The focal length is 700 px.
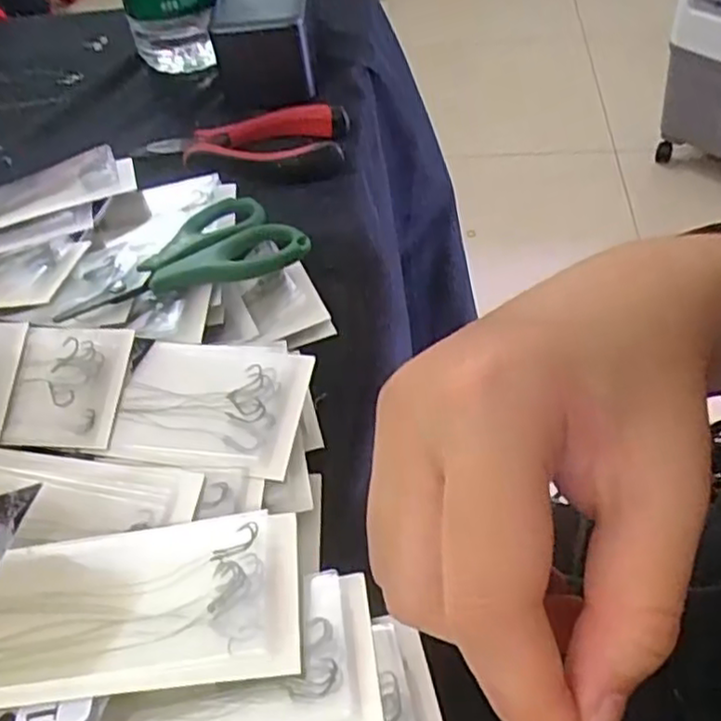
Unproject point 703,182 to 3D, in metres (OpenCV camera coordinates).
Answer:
(0.831, -0.431, 1.695)

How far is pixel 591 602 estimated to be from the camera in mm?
155

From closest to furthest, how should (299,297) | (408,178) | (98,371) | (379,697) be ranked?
1. (379,697)
2. (98,371)
3. (299,297)
4. (408,178)

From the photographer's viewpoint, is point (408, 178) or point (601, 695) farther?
point (408, 178)

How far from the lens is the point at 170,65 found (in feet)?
1.47

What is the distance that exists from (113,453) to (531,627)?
15.4 centimetres

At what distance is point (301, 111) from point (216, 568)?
10.35 inches

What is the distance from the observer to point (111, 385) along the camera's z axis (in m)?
0.25

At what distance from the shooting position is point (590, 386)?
157 millimetres

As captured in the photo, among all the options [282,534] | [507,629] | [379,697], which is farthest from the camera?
[282,534]

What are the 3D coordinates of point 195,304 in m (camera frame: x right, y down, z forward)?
(-0.065, -0.022, 0.275)

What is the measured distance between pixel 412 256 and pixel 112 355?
35.7 cm

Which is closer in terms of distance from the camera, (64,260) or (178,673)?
(178,673)

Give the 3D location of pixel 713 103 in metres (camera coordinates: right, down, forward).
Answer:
(0.753, -0.548, 1.495)

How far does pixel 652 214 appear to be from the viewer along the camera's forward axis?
5.742ft

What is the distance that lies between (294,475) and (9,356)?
11.3 centimetres

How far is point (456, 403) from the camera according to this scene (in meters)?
0.15

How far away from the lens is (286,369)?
0.795 feet

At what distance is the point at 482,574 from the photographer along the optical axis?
0.14m

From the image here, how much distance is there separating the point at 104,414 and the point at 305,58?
0.25m

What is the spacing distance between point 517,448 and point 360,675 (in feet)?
0.27

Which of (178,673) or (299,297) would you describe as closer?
(178,673)

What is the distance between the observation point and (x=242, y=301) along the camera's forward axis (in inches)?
11.35
